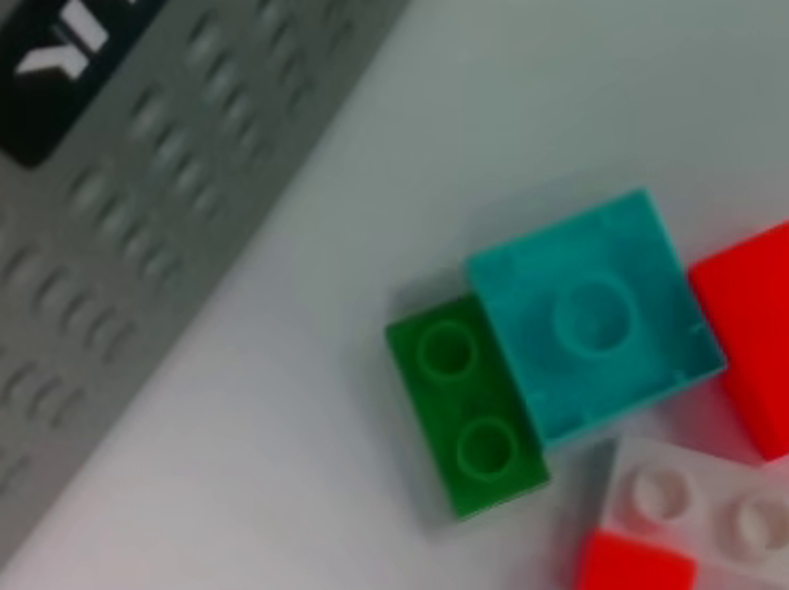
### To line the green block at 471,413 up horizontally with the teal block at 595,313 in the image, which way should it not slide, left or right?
left

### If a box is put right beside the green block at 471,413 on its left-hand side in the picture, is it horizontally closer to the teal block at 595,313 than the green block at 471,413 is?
no

